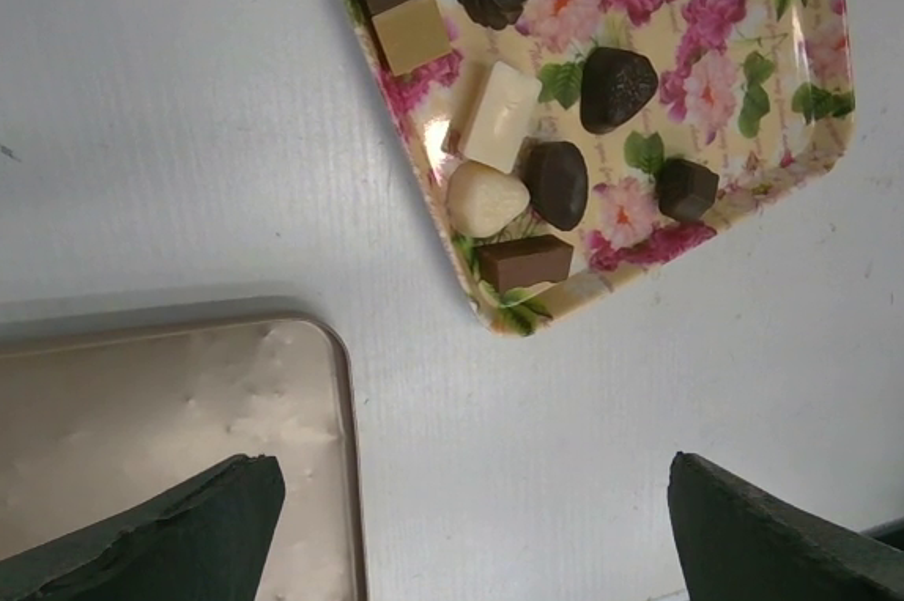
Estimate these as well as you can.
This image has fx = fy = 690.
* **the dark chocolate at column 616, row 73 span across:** 1.2in
